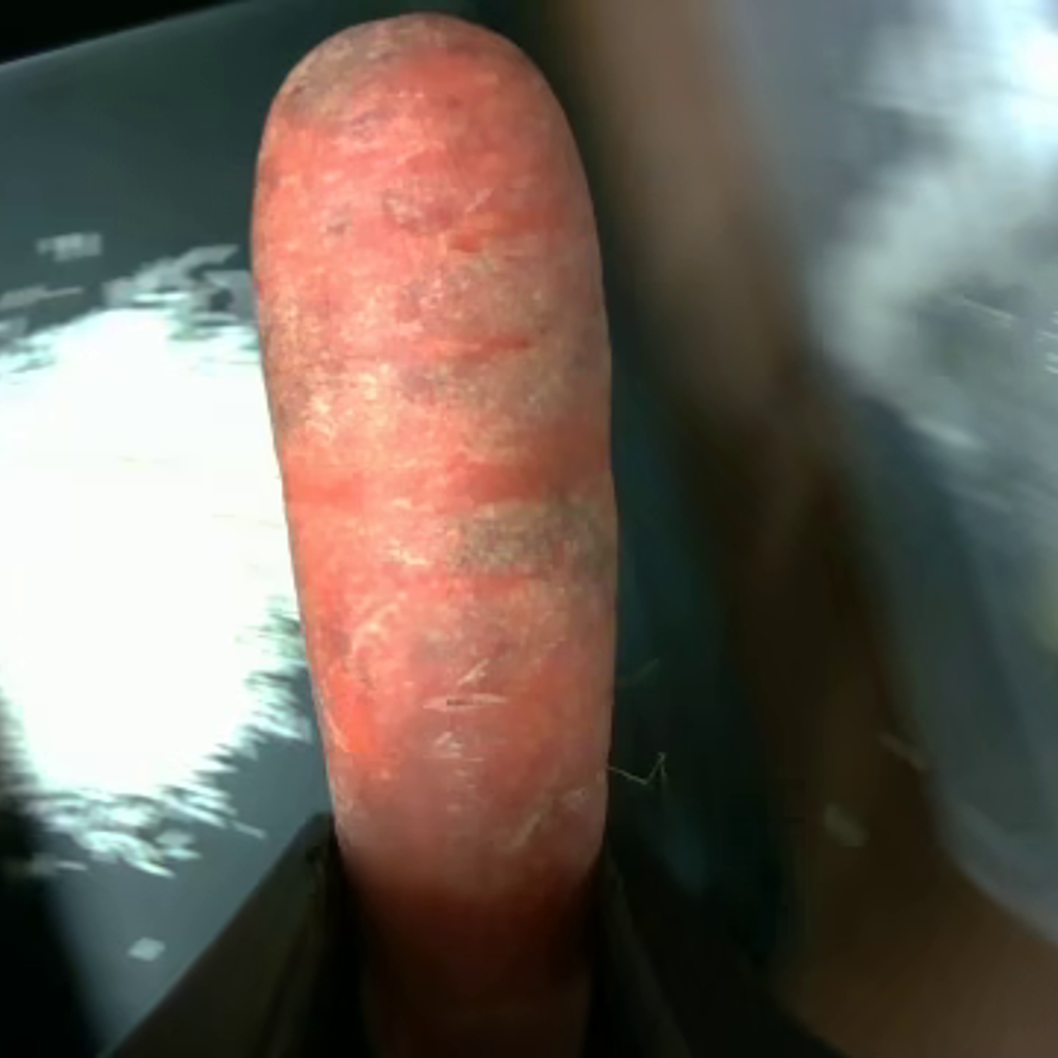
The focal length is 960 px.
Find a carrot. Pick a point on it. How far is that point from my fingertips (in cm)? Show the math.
Where the fingertips would meet: pixel (444, 870), depth ≈ 9.5 cm
Carrot: pixel (424, 230), depth ≈ 6.9 cm
Forward = object depth − fingertip depth = 6.9 − 9.5 = -2.6 cm
Right of the fingertips ≈ -0.1 cm
Down from the fingertips ≈ -5.5 cm
Straight-line distance = √(forward² + right² + down²) = √((-2.6)² + (-0.1)² + (-5.5)²) = 6.1 cm
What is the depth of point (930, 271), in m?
0.229
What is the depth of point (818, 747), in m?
0.250
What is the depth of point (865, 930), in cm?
25.1
